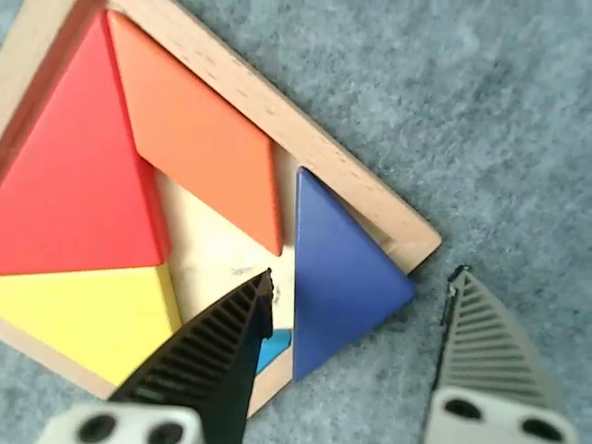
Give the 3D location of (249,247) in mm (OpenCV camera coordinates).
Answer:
(-14, 8, 128)

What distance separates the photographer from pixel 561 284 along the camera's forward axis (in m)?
0.130

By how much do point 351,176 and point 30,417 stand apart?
15.7 cm

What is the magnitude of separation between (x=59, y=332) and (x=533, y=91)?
0.156 metres

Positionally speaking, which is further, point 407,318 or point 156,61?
point 407,318

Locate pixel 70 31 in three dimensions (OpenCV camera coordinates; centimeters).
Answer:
(-5.4, -4.6, 10.1)

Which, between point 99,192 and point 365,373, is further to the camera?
point 365,373

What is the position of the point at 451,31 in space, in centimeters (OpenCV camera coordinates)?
(3.8, -4.6, 10.2)

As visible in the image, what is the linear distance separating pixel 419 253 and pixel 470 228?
18mm

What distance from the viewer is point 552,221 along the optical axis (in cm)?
12.2

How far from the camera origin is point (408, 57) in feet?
0.345

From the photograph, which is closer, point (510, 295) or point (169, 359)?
point (169, 359)

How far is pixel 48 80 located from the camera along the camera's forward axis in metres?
0.106

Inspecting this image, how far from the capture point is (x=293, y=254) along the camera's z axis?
0.129 meters

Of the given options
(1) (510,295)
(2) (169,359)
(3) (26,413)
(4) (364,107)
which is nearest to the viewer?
(2) (169,359)

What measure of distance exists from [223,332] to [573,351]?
118 millimetres

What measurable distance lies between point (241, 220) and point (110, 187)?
0.036m

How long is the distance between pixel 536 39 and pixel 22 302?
0.535ft

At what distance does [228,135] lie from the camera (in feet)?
0.351

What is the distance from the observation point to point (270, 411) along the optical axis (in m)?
0.156

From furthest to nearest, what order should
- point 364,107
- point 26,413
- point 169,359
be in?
point 26,413 → point 364,107 → point 169,359

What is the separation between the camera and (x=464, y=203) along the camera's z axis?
0.121m

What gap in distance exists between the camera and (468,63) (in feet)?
0.345
